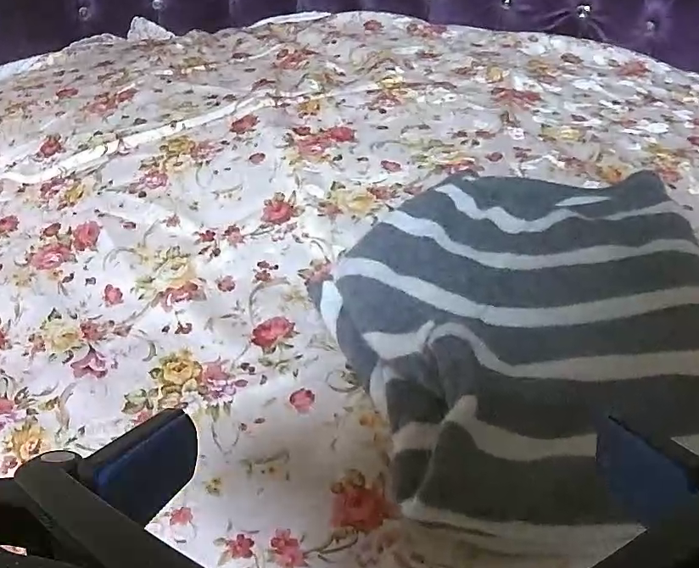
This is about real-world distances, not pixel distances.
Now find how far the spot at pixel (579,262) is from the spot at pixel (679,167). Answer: 0.235 meters
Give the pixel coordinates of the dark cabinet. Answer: Can't see any dark cabinet
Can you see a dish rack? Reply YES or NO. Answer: NO
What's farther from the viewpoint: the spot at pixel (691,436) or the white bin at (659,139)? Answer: Not in this picture
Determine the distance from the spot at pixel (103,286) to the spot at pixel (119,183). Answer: 0.108 meters
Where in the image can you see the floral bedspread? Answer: (169,233)
